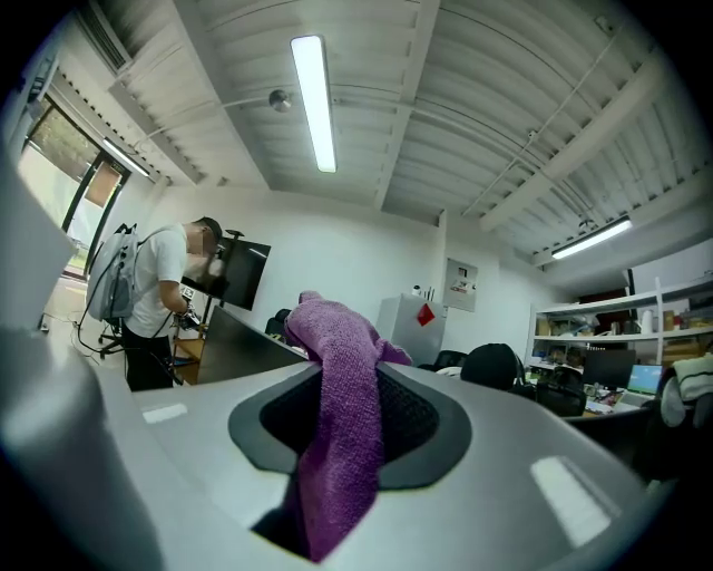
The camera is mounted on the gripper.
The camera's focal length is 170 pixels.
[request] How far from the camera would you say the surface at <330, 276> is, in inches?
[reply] 75.5in
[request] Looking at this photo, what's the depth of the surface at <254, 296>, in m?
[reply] 1.506m
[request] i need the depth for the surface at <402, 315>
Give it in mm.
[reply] 1309mm
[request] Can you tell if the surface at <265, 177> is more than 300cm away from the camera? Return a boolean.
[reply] False
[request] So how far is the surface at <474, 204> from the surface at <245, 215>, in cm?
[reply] 300.2cm
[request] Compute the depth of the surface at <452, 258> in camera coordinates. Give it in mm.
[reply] 1812mm
